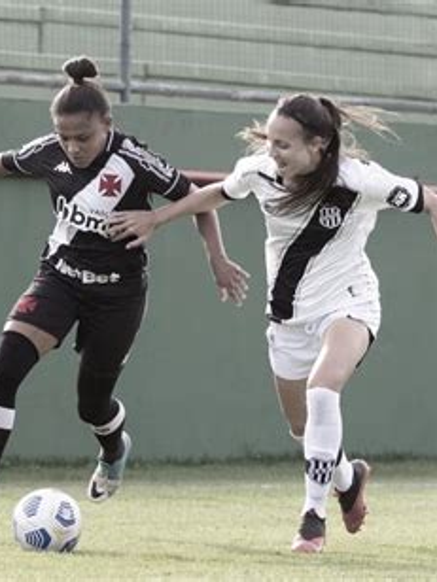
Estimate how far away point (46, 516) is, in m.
16.250
